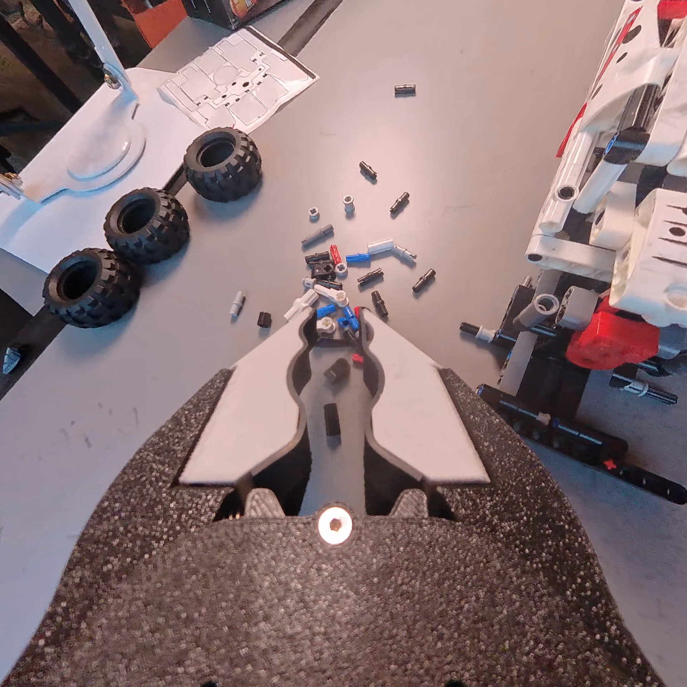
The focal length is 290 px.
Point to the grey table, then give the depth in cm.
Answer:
(111, 427), 17.8 cm

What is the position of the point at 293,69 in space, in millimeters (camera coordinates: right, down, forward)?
(-44, -243, 255)

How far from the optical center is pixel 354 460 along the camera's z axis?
149 millimetres

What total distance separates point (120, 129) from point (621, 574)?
45.0 cm

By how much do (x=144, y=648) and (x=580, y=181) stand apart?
165 mm

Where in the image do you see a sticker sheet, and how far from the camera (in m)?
(238, 82), 0.263 m

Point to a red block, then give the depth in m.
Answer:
(613, 338), 0.090 m

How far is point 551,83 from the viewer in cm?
20.5

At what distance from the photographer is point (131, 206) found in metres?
0.208

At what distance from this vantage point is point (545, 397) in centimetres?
13.2

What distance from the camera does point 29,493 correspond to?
173 mm

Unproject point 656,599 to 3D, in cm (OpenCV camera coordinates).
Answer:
(12.2, 10.0, 11.3)

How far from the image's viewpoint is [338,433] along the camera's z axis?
0.491ft

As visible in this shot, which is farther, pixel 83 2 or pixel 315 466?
pixel 83 2

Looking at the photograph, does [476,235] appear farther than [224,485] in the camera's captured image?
Yes

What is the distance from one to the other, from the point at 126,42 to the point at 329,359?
8.049 ft

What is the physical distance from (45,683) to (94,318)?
7.98 inches

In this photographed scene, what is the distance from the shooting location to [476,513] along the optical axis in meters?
0.058

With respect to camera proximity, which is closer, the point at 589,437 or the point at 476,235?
the point at 589,437

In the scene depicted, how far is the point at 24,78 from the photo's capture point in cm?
176.2
